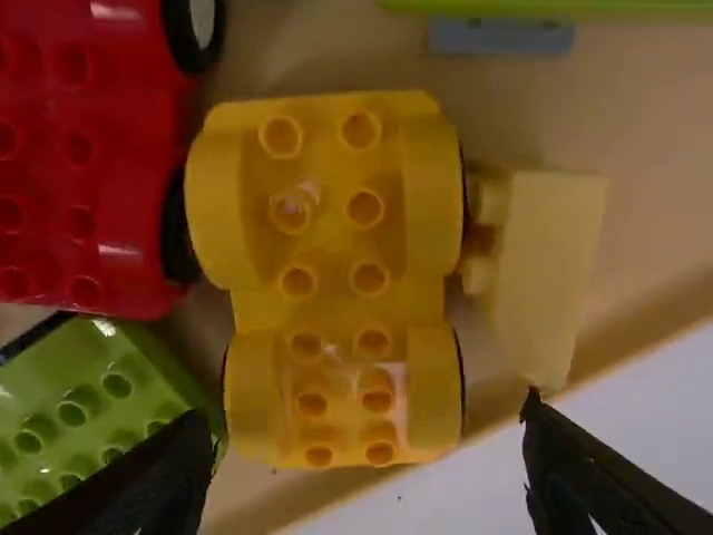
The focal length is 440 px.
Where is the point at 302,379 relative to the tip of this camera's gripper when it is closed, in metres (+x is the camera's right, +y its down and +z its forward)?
(-0.016, -0.008, 0.012)

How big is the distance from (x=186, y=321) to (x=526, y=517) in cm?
13.5

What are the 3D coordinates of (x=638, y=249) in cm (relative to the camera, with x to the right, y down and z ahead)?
(7.6, -0.6, 12.1)

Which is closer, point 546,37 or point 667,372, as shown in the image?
point 546,37

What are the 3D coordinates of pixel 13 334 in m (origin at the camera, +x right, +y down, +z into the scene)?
(-0.105, 0.019, 0.128)

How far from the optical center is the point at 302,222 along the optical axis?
95 mm

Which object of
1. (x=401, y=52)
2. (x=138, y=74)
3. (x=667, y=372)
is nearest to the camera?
(x=138, y=74)

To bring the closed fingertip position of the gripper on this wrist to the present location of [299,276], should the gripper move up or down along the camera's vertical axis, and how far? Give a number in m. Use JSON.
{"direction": "up", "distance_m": 0.033}

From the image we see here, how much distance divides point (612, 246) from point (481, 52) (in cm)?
6.4

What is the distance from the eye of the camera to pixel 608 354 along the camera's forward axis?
0.414ft

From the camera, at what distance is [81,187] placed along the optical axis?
90 millimetres

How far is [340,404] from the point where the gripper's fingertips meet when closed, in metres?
0.017

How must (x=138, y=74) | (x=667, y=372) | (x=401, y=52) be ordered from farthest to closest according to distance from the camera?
(x=667, y=372) > (x=401, y=52) > (x=138, y=74)

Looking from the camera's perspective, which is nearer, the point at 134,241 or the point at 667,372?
the point at 134,241

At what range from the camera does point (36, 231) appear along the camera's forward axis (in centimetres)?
9.2

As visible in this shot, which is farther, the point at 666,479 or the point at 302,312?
the point at 666,479

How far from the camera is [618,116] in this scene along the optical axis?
0.111 metres

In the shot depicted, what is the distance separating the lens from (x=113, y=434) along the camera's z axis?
0.113 m

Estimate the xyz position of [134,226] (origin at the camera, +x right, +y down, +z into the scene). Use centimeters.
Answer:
(-4.8, -0.9, 9.0)

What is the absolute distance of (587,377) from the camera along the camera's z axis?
0.125m

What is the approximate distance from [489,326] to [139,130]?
0.282 ft

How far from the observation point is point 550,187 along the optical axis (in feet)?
0.283

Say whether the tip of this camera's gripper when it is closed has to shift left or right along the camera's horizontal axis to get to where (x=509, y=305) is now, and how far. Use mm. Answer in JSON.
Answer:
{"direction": "right", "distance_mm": 30}

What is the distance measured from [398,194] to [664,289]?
0.288ft

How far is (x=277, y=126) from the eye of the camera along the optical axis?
0.090m

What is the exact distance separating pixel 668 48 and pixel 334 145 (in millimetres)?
87

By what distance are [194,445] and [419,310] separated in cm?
5.6
